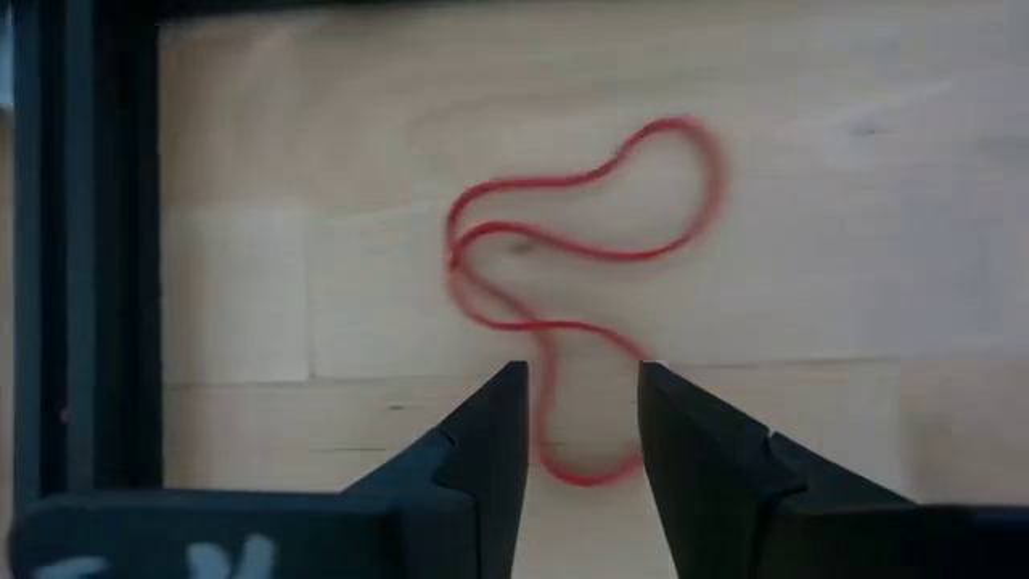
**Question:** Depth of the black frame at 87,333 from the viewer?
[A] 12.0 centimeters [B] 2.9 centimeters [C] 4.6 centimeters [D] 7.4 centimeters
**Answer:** A

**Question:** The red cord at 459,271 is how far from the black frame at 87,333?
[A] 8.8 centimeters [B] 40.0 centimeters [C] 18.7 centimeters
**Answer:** A

